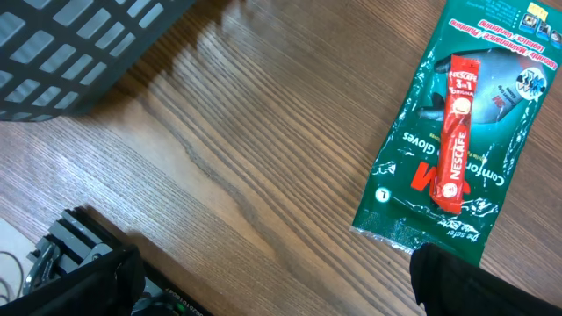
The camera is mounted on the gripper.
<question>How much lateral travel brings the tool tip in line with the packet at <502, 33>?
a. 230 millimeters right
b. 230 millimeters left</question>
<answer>a.</answer>
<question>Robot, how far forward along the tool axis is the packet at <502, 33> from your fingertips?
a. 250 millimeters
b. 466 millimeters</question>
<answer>a.</answer>
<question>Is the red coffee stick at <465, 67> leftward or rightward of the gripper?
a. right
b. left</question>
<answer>a.</answer>
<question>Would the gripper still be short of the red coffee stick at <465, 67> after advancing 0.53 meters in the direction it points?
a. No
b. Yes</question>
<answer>a.</answer>
